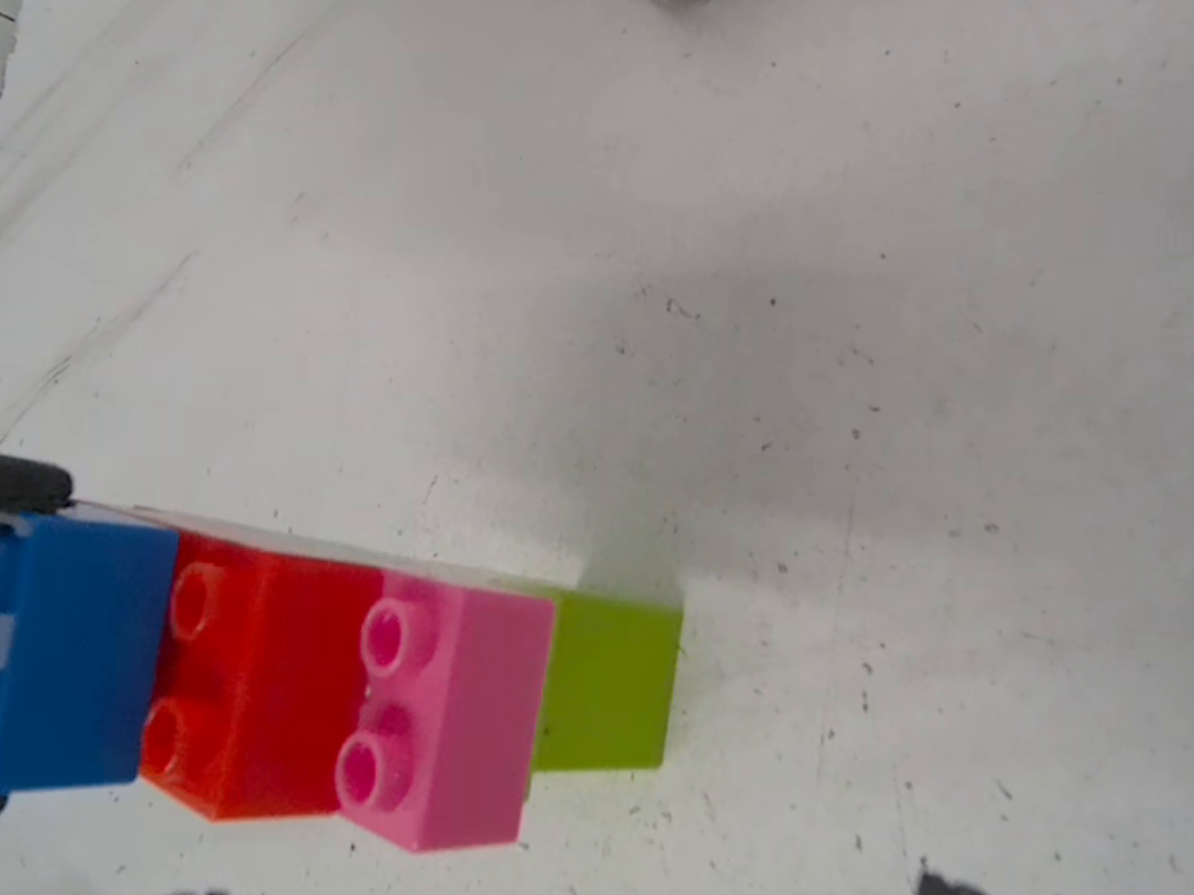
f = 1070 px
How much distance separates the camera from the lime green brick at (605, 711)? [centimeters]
Approx. 21.2 centimeters
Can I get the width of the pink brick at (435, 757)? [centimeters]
Approx. 2.5 centimeters
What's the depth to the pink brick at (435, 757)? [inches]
Approx. 5.6 inches
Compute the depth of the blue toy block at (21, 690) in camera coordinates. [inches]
Approx. 5.3 inches
